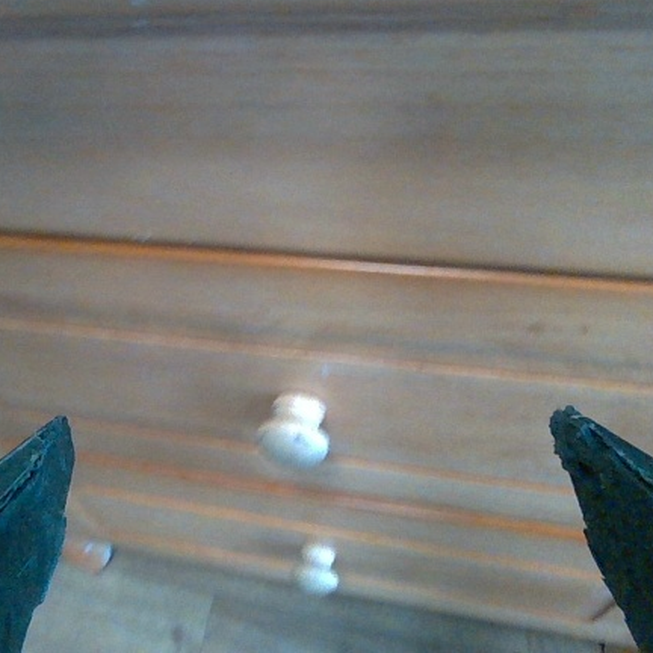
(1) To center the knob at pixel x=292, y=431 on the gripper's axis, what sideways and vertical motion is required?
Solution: The gripper should go 0.3 cm to the right and 7.0 cm down.
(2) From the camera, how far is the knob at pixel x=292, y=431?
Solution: 20.2 cm, roughly.
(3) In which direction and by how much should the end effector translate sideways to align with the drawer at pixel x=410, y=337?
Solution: Looks like 3.4 cm to the right.
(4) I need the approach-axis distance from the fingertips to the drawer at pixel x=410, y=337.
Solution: 6.5 cm in the pointing direction.
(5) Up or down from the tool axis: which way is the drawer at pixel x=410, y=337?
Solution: You'd move down.
